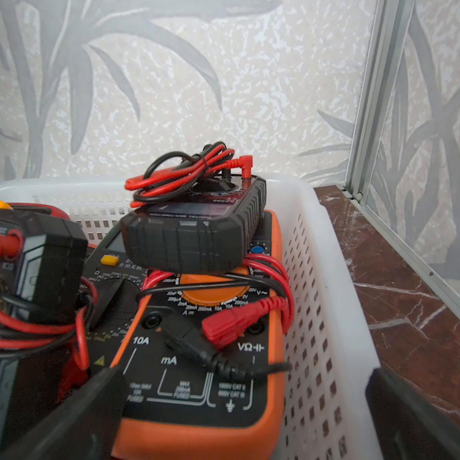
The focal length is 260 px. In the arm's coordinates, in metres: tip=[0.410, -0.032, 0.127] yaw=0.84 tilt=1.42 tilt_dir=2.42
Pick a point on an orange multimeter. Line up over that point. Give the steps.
Orange multimeter: pixel (192, 414)
Spot straight below the gripper: (245, 384)
Gap right in the picture ≈ -0.019 m
Gap up in the picture ≈ -0.009 m
Picture right, in the arm's axes = (cos(yaw), sin(yaw)) = (cos(0.84), sin(0.84)) = (0.667, 0.745)
Picture up, in the arm's axes = (-sin(yaw), cos(yaw)) = (-0.745, 0.667)
Move = gap right * picture right + gap up * picture up = -0.019 * (0.667, 0.745) + (-0.009) * (-0.745, 0.667) = (-0.006, -0.020) m
New position = tip + move = (0.410, -0.032) + (-0.006, -0.020) = (0.404, -0.052) m
Length of the move = sqrt((-0.006)^2 + (-0.020)^2) = 0.021 m
Lined up to begin with (within 0.02 m)? 0.021 >= 0.02, so no
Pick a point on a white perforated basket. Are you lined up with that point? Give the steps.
White perforated basket: pixel (330, 350)
Spot straight below the gripper: (245, 384)
Gap right in the picture ≈ 0.042 m
Gap up in the picture ≈ 0.025 m
Picture right, in the arm's axes = (cos(yaw), sin(yaw)) = (cos(0.84), sin(0.84)) = (0.667, 0.745)
Picture up, in the arm's axes = (-sin(yaw), cos(yaw)) = (-0.745, 0.667)
Move = gap right * picture right + gap up * picture up = 0.042 * (0.667, 0.745) + 0.025 * (-0.745, 0.667) = (0.009, 0.048) m
New position = tip + move = (0.410, -0.032) + (0.009, 0.048) = (0.419, 0.016) m
Length of the move = sqrt(0.009^2 + 0.048^2) = 0.049 m
Lined up (within 0.02 m)? 0.049 >= 0.02, so no
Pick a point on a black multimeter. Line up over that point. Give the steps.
Black multimeter: pixel (189, 234)
Spot straight below the gripper: (245, 384)
Gap right in the picture ≈ -0.022 m
Gap up in the picture ≈ 0.046 m
Picture right, in the arm's axes = (cos(yaw), sin(yaw)) = (cos(0.84), sin(0.84)) = (0.667, 0.745)
Picture up, in the arm's axes = (-sin(yaw), cos(yaw)) = (-0.745, 0.667)
Move = gap right * picture right + gap up * picture up = -0.022 * (0.667, 0.745) + 0.046 * (-0.745, 0.667) = (-0.049, 0.014) m
New position = tip + move = (0.410, -0.032) + (-0.049, 0.014) = (0.361, -0.018) m
Length of the move = sqrt((-0.049)^2 + 0.014^2) = 0.051 m
Lined up to begin with (within 0.02 m)? 0.051 >= 0.02, so no
